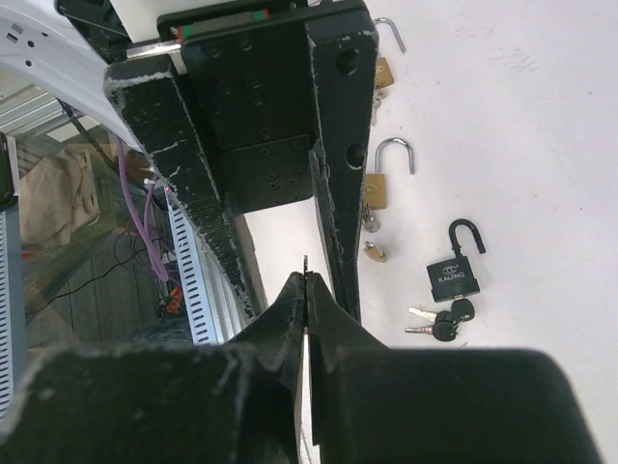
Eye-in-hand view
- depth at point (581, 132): 19.8 inches
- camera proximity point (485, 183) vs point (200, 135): Point (200, 135)
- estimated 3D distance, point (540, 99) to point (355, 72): 21.1 inches
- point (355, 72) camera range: 4.6 inches
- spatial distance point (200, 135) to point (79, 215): 36.0 inches
